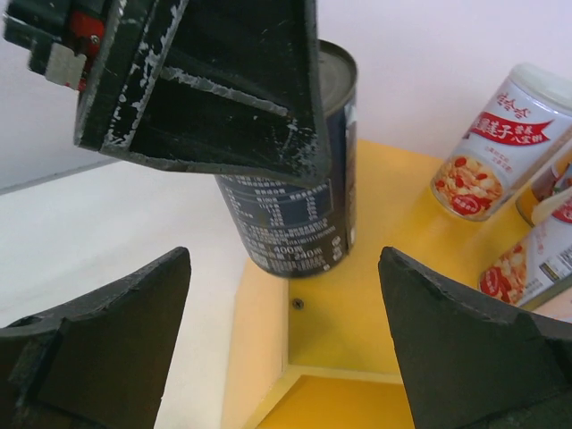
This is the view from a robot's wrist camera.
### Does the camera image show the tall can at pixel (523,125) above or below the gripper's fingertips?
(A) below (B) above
B

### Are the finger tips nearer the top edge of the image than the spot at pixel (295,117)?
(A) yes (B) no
B

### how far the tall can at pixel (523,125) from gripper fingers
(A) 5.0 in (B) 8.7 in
B

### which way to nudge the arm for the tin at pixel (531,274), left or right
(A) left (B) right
B

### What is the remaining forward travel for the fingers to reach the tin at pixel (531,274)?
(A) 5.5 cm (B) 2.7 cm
B

